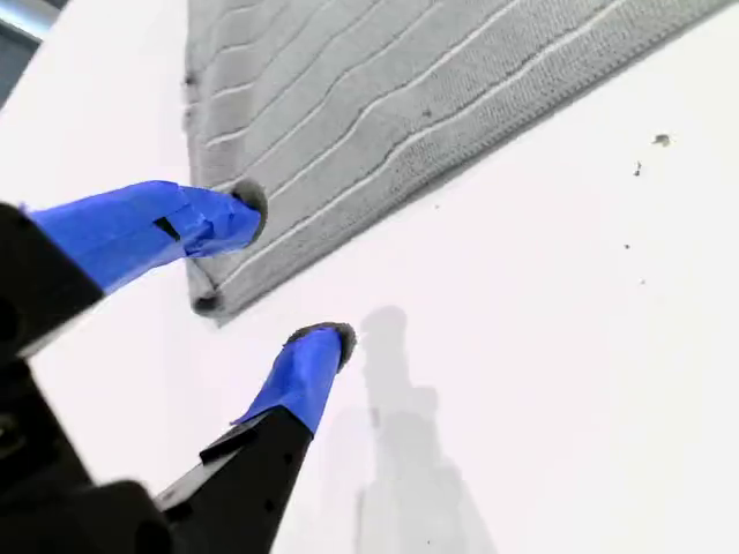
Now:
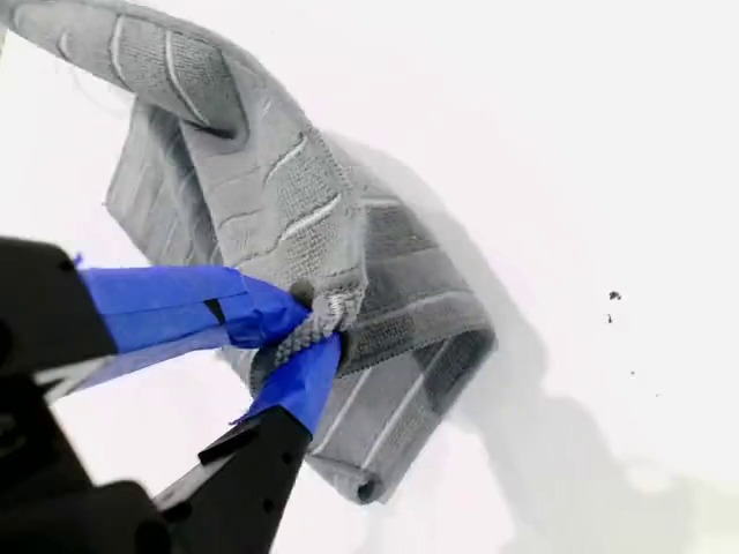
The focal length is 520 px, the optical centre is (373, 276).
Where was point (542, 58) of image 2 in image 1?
out of view
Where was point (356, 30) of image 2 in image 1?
out of view
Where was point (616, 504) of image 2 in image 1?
[523, 366]
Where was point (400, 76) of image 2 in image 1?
out of view
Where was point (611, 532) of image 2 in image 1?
[503, 398]
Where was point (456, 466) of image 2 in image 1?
[367, 283]
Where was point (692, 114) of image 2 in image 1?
out of view
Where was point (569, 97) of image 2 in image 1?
out of view
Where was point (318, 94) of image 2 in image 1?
out of view
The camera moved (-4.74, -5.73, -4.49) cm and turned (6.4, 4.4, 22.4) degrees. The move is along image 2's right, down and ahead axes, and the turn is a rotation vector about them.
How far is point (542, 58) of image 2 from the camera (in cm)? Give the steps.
Match in image 1: out of view, so can't triangulate
Depth ~ 20.2 cm
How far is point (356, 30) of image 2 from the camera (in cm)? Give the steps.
Match in image 1: out of view, so can't triangulate
Depth ~ 25.8 cm
